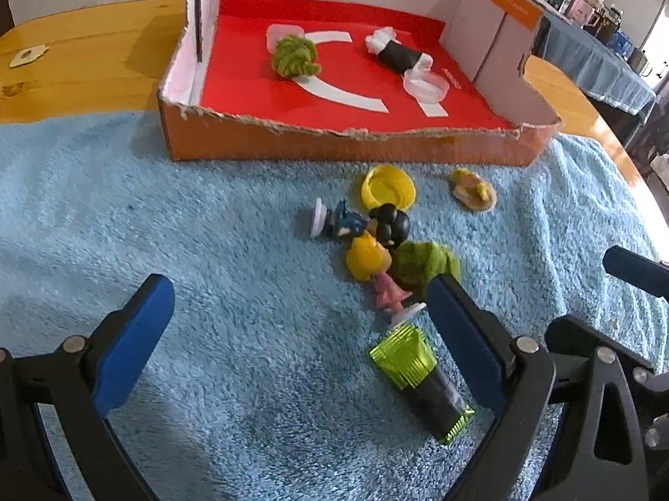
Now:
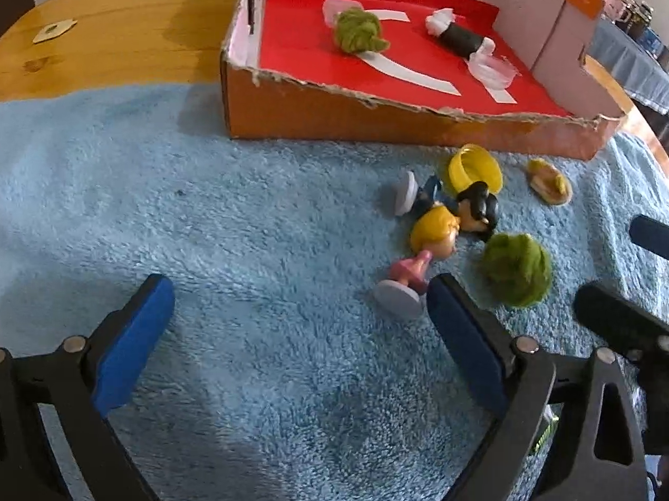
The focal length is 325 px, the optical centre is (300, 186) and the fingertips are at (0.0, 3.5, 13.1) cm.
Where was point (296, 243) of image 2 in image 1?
[220, 248]
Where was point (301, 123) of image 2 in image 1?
[228, 146]
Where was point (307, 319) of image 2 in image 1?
[227, 310]
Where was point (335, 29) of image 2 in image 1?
[274, 56]
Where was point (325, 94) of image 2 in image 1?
[239, 124]
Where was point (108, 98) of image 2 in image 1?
[74, 125]
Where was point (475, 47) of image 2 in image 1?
[412, 64]
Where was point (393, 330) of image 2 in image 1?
[301, 321]
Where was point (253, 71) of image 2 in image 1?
[181, 107]
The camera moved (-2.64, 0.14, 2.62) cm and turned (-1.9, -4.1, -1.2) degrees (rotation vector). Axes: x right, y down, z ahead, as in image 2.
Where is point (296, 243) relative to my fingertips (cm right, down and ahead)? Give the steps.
In image 1: (220, 248)
Lens distortion: small
With the camera's turn undone = (220, 248) rotated by (1.9, 4.1, 1.2) degrees = (244, 235)
Parallax in x = 244 − 296 = -52 px
Pixels from centre = 244 − 300 = -56 px
Depth = (focal length × move right − pixels from centre × move ahead) ÷ parallax = (325 × (-2.64) − (-56) × 2.62) ÷ (-52) = (-858 − (-146.72)) ÷ (-52) = -711.28 ÷ (-52) = 13.7 cm
Right of the camera = (x − centre x) × depth ÷ focal length = (296 − 300) × 13.7 ÷ 325 = -0.2 cm
Down from the camera = (y − centre y) × depth ÷ focal length = (243 − 186) × 13.7 ÷ 325 = 2.4 cm
Offset = (right, down, depth) − fingertips = (-0.2, 2.4, 13.7) − (0.0, 3.5, 13.1) = (-0.2, -1.1, 0.6) cm
Between the fingers? maybe
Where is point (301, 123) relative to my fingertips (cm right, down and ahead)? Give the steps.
In image 1: (228, 146)
Lens distortion: small
With the camera's turn undone = (228, 146) rotated by (1.9, 4.1, 1.2) degrees = (253, 134)
Parallax in x = 253 − 301 = -48 px
Pixels from centre = 253 − 300 = -47 px
Depth = (focal length × move right − pixels from centre × move ahead) ÷ parallax = (325 × (-2.64) − (-47) × 2.62) ÷ (-48) = (-858 − (-123.14)) ÷ (-48) = -734.86 ÷ (-48) = 15.3 cm
Right of the camera = (x − centre x) × depth ÷ focal length = (301 − 300) × 15.3 ÷ 325 = 0.0 cm
Down from the camera = (y − centre y) × depth ÷ focal length = (123 − 186) × 15.3 ÷ 325 = -3.0 cm
Offset = (right, down, depth) − fingertips = (0.0, -3.0, 15.3) − (0.0, 3.5, 13.1) = (0.0, -6.5, 2.2) cm
Between the fingers? no
